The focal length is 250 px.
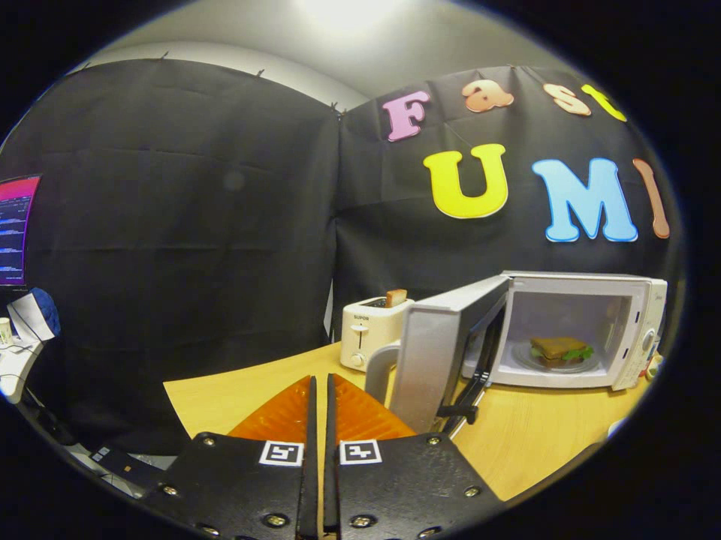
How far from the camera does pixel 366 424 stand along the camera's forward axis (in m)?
0.087

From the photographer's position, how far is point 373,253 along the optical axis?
989mm

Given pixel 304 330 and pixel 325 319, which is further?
pixel 325 319

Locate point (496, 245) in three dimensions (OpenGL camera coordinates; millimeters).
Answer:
(428, 90, -683)

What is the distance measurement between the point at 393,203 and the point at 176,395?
0.953 m

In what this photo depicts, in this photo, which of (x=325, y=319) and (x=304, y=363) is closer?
(x=304, y=363)

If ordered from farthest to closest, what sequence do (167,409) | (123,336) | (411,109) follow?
(411,109) > (167,409) > (123,336)

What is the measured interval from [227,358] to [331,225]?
76.2 cm

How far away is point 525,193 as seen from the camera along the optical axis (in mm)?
604

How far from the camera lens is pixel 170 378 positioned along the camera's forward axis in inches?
22.34

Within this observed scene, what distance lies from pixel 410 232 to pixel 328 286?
0.440 meters

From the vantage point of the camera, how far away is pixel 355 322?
49.8cm

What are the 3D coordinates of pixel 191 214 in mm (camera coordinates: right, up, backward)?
(-539, 219, -646)

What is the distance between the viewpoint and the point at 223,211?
0.730 meters

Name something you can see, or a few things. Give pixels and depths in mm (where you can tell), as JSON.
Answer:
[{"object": "white microwave oven", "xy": [577, 330]}, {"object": "white plastic two-slot toaster", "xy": [369, 330], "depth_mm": 485}, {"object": "pale wooden bench", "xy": [536, 435]}]

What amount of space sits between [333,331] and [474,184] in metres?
0.901

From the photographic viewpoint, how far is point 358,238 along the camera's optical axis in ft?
3.377

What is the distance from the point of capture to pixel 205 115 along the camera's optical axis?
0.615 metres
